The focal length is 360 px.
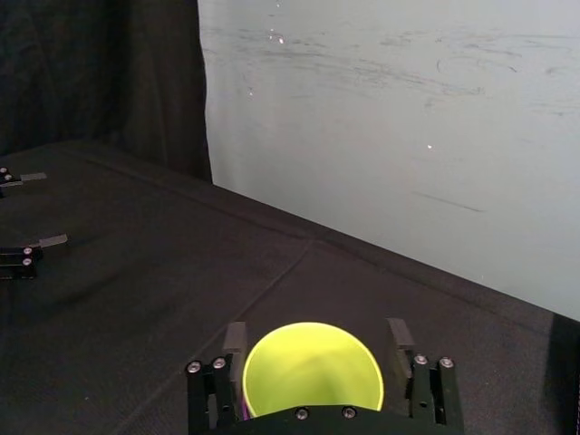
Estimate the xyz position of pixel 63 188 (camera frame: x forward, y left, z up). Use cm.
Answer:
(53.8, 34.9, 5.2)

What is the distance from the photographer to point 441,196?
624mm

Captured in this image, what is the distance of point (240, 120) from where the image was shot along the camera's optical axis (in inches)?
32.96

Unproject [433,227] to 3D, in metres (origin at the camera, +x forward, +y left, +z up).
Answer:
(0.659, -0.259, -0.009)

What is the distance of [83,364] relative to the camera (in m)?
0.284

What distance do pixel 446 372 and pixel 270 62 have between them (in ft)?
2.294

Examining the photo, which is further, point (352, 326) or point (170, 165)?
point (170, 165)

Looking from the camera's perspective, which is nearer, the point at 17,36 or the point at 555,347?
the point at 555,347

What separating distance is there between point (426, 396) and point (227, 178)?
2.843 ft

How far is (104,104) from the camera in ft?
2.366

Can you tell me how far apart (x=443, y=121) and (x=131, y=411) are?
0.563 metres

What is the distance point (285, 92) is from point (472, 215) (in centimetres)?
42.8

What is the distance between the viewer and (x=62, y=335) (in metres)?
0.308

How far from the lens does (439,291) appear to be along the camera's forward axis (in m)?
0.364

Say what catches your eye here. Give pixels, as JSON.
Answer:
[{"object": "yellow-green cup", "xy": [313, 368]}]

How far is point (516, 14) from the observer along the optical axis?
463mm

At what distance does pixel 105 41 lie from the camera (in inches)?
26.14

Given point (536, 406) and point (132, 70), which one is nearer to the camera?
point (536, 406)
